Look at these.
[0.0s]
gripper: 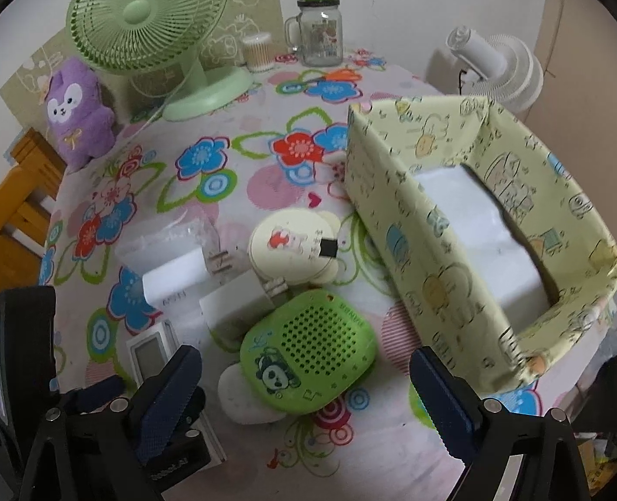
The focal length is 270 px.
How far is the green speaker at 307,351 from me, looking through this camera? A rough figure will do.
168 mm
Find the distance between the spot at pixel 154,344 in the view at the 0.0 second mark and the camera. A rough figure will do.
178 mm
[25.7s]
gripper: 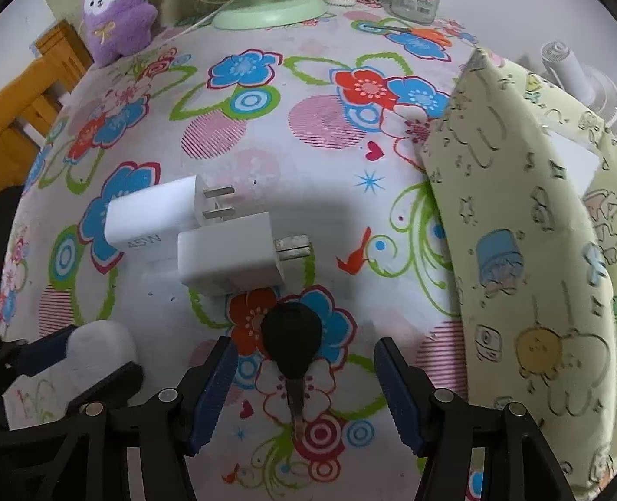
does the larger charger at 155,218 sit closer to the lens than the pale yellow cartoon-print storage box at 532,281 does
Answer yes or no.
no
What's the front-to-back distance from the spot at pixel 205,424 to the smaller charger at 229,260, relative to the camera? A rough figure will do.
45 mm
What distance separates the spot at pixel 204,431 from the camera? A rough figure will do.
64 mm
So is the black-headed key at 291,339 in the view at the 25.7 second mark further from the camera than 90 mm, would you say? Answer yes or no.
yes
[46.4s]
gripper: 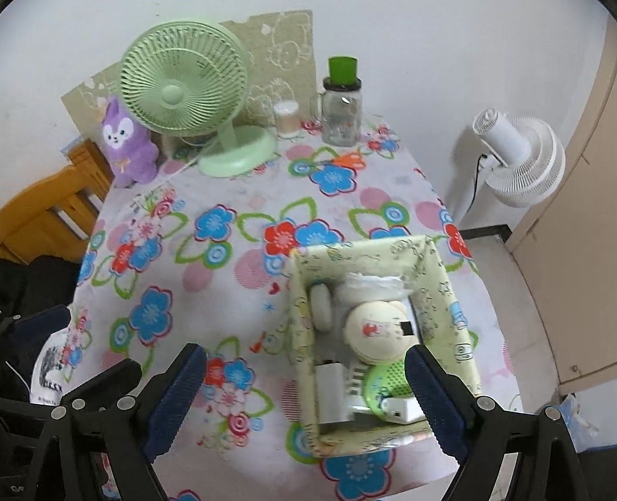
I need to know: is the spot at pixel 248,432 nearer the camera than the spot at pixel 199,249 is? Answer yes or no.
yes
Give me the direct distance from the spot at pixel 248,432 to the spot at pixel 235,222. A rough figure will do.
317 mm
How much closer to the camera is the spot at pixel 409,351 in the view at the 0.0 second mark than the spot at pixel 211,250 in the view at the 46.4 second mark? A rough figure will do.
221 mm
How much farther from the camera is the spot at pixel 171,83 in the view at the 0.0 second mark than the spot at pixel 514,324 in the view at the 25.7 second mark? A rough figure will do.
347 mm
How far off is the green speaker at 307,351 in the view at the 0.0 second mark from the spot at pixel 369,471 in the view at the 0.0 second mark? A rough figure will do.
103 mm
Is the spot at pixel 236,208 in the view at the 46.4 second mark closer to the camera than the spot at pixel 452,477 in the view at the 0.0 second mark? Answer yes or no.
no
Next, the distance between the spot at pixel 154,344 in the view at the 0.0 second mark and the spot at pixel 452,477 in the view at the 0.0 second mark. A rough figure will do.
260 mm
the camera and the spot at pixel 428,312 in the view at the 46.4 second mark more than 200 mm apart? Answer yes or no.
yes
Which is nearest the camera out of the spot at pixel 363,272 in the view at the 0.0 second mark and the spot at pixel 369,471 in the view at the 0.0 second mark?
the spot at pixel 369,471 in the view at the 0.0 second mark
